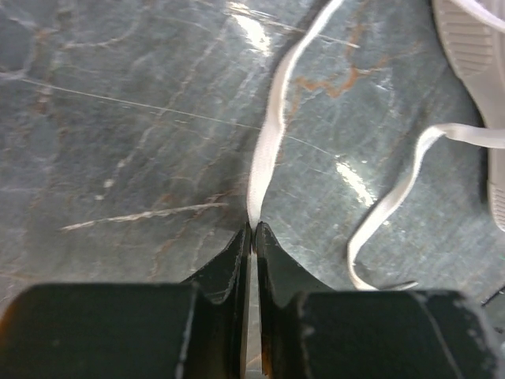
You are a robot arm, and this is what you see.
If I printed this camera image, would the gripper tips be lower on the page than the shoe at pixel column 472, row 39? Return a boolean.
True.
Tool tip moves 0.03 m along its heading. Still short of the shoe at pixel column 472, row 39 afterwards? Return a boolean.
true
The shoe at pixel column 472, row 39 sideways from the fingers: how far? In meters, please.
Something like 0.09 m to the right.
